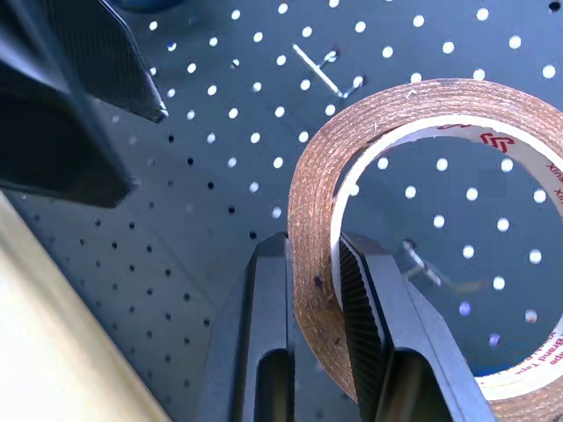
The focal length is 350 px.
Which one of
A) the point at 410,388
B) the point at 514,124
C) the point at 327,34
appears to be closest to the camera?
the point at 410,388

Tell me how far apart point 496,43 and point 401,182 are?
85 mm

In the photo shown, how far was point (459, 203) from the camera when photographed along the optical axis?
0.18 m

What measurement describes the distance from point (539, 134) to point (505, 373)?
0.07 m

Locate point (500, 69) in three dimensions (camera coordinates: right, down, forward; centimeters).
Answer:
(11.4, -7.2, 17.5)

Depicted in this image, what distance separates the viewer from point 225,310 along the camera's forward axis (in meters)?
0.07

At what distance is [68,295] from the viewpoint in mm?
269

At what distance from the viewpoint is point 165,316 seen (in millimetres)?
245

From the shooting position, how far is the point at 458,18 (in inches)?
7.14

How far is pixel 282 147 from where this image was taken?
0.676 feet

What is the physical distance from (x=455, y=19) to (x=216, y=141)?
5.88 inches

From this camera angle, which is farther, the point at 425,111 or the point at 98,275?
the point at 98,275

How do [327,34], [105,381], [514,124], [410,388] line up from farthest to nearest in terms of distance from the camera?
[105,381] → [327,34] → [514,124] → [410,388]

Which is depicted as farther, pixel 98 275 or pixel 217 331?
pixel 98 275

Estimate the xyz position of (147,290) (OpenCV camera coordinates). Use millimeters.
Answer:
(-93, 57, 249)

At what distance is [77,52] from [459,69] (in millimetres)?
175

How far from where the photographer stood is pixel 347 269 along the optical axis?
0.09 m

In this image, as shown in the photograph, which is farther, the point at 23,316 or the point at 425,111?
the point at 23,316

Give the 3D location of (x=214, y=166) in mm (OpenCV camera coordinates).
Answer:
(-40, -29, 222)

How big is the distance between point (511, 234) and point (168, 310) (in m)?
0.21

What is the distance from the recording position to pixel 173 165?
0.764ft

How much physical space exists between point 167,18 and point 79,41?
0.503ft

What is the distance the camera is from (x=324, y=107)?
199 mm
